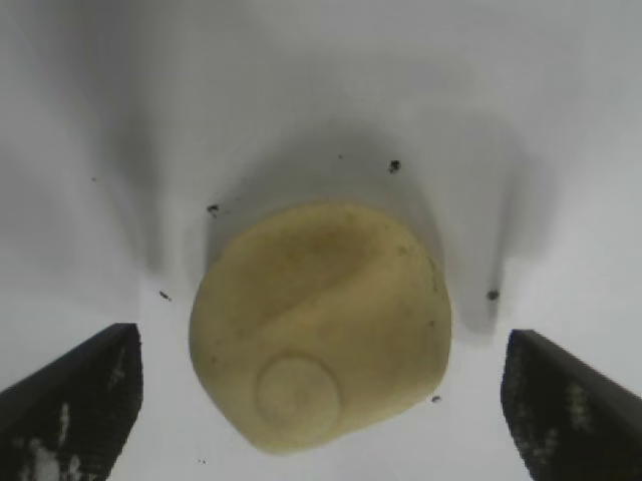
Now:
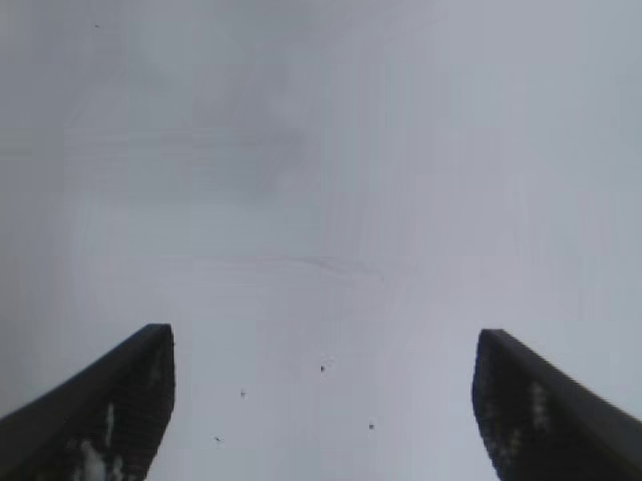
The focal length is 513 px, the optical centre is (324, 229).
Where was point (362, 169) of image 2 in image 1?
out of view
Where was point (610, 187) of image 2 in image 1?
out of view
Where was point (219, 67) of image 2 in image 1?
out of view
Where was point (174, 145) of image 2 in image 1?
out of view
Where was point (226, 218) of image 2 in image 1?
out of view
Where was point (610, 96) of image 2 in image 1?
out of view
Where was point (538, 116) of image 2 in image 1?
out of view
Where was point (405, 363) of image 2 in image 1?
[595, 163]
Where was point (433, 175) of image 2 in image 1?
out of view
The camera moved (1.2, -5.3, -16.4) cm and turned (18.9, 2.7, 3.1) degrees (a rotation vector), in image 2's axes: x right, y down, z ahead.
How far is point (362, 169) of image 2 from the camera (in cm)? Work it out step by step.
Match in image 1: out of view, so can't triangulate
Depth by eye ≈ 28.6 cm
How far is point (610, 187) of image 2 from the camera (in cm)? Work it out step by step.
Match in image 1: out of view, so can't triangulate
Depth by eye ≈ 28.8 cm
